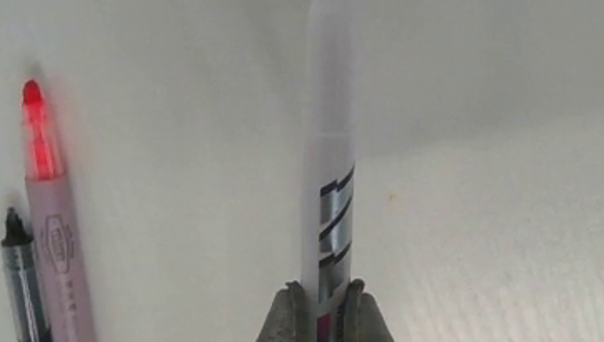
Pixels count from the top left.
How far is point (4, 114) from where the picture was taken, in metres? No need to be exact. around 0.20 m
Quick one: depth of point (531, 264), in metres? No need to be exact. around 0.18 m
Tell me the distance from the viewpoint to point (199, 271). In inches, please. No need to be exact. around 8 in
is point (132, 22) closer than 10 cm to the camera no
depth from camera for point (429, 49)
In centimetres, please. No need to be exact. around 17 cm
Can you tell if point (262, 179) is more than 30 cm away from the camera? no
